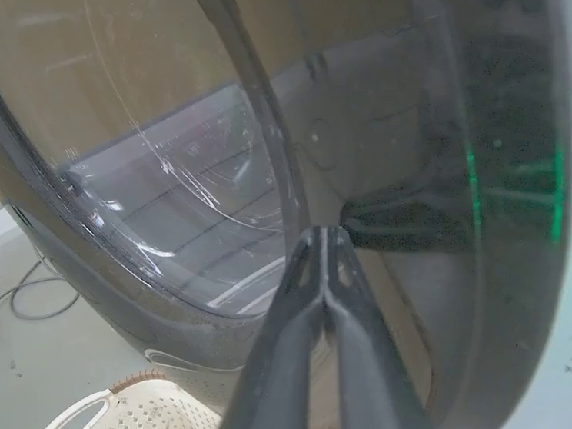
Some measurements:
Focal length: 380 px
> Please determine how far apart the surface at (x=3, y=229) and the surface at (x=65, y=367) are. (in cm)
54.4 centimeters
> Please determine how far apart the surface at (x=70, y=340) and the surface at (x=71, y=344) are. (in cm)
1.2 centimeters
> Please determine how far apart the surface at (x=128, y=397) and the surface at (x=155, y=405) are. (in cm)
3.2 centimeters
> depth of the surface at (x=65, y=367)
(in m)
0.662 meters
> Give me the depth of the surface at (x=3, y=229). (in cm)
101.2 centimeters
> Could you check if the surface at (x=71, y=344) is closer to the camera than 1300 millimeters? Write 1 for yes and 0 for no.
1
